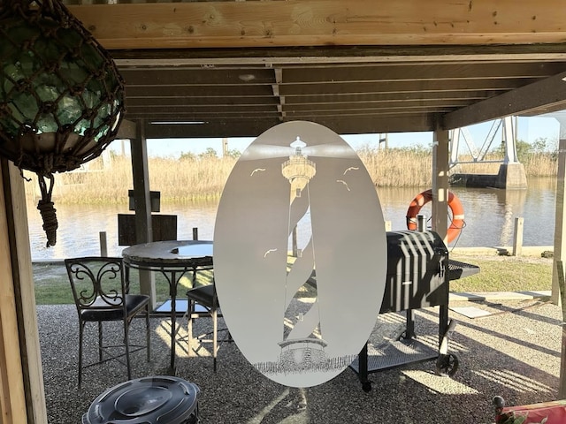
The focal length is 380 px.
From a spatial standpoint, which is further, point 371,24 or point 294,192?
point 294,192

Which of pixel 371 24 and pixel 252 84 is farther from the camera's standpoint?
pixel 252 84

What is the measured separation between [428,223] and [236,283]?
128 cm

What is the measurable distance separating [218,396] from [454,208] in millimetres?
1904

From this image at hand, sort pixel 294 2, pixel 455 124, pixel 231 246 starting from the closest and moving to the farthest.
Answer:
pixel 294 2 → pixel 231 246 → pixel 455 124

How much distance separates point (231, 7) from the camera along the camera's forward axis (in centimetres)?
129

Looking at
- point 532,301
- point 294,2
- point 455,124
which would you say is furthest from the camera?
point 532,301

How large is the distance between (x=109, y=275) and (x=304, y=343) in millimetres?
1449

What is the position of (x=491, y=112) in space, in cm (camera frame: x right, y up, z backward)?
(124, 59, -225)

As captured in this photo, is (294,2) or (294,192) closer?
(294,2)

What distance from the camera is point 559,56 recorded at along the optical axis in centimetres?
148

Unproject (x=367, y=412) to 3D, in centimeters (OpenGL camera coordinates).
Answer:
(52, -123, -232)

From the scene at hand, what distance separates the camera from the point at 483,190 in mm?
2205

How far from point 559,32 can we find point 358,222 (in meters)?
1.05

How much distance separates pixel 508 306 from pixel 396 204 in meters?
1.40

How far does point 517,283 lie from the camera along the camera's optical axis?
2525 mm

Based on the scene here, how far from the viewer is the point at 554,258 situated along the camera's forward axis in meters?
2.39

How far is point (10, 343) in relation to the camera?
52.1 inches

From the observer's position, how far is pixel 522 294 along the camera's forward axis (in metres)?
2.55

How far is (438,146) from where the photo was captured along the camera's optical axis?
82.0 inches

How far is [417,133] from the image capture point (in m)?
2.08

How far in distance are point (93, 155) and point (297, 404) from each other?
1.89 m

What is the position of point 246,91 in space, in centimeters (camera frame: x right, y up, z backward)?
(-19, 62, -196)
